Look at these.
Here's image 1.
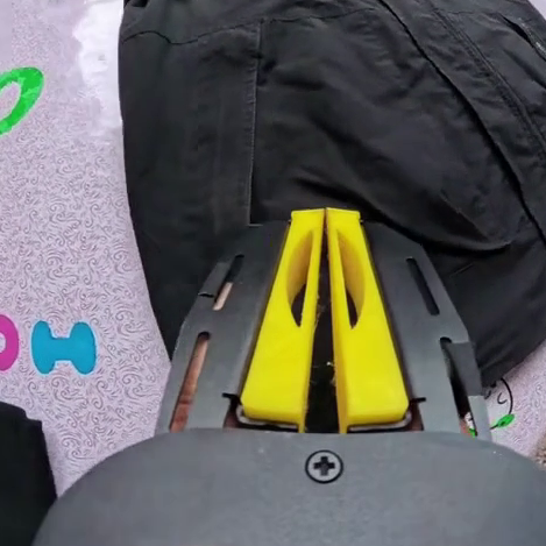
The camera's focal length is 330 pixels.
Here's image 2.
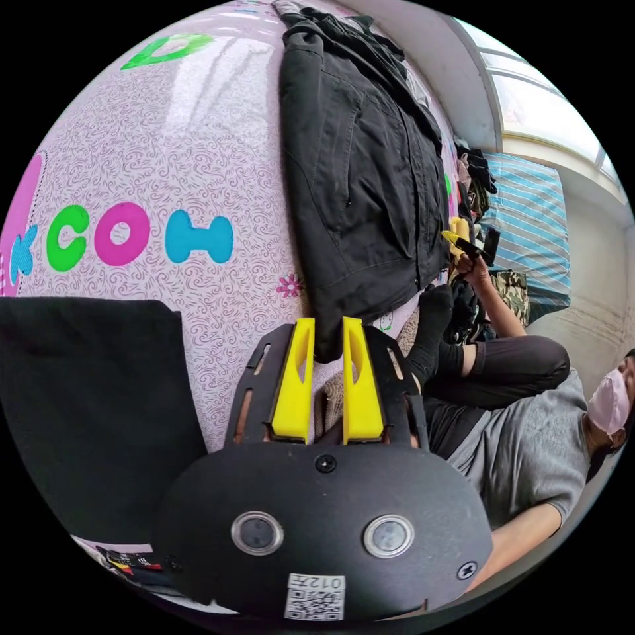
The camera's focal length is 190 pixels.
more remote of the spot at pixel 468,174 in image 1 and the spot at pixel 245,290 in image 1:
The spot at pixel 468,174 in image 1
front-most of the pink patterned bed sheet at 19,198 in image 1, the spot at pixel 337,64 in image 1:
The pink patterned bed sheet at 19,198 in image 1
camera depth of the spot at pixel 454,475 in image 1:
46 mm
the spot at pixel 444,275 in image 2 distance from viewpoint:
614 mm
